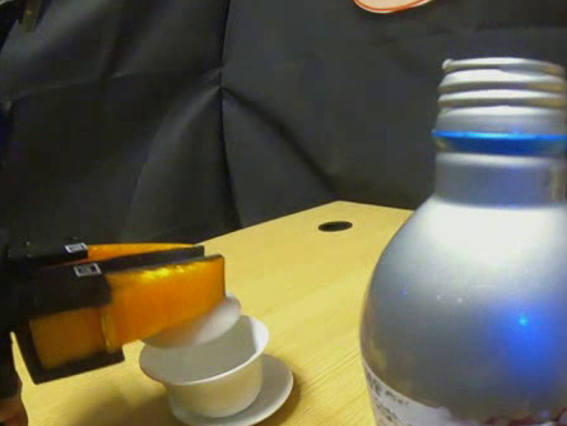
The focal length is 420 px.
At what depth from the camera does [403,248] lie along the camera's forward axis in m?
0.079

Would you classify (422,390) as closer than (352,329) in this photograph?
Yes

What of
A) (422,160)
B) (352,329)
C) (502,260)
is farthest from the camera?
(422,160)

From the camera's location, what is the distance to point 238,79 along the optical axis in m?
0.829

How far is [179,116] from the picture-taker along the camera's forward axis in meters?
0.896

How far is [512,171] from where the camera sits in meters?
0.065

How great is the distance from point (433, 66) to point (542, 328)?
0.528m

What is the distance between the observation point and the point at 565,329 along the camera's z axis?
0.182 feet

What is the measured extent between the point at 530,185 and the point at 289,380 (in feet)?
0.749

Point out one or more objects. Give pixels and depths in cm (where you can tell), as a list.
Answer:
- silver water bottle (493, 330)
- white teacup (223, 379): 21.4 cm

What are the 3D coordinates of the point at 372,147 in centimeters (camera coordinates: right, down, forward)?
(13.4, -11.6, 62.6)

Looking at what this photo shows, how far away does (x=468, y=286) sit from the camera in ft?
0.211

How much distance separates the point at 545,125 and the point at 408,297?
0.045 metres

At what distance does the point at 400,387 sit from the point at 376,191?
60.0 centimetres

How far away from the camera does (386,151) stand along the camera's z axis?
0.609 meters

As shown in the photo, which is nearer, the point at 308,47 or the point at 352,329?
the point at 352,329

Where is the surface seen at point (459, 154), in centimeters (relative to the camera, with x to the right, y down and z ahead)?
(3.2, -1.3, 7.2)

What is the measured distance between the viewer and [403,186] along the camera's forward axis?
0.610 meters
